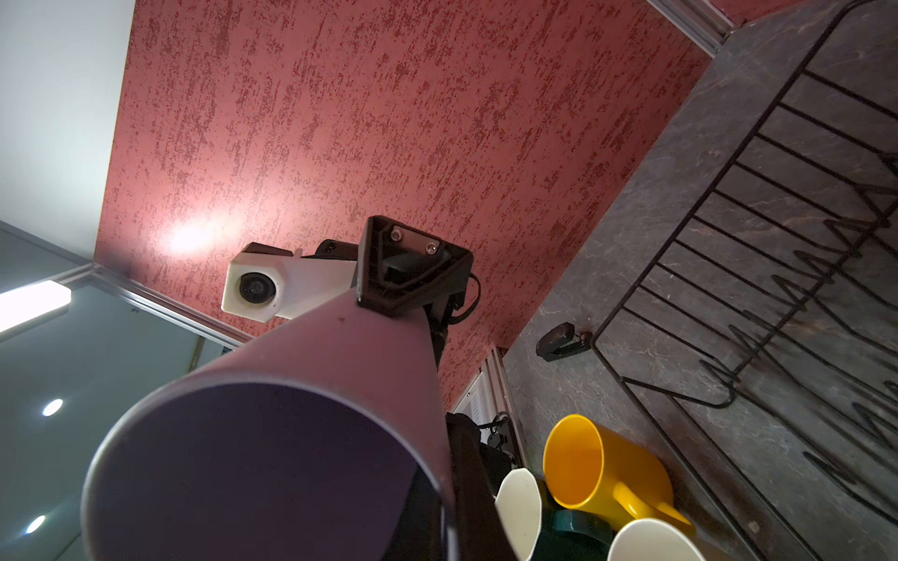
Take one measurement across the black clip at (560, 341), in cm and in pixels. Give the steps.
Real size ≈ 9.6 cm
Edge pixels: (535, 350), (589, 332)
Size in pixels = sqrt((589 - 535)^2 + (350 - 332)^2) = 57 px
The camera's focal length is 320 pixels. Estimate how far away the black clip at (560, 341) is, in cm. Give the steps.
Distance = focal length * real size / size in pixels = 320 * 9.6 / 57 = 53.9 cm
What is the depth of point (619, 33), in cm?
58.5
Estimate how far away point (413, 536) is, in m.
0.060
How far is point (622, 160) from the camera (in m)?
0.661
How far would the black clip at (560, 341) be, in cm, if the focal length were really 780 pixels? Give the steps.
Distance = focal length * real size / size in pixels = 780 * 9.6 / 57 = 131.4 cm
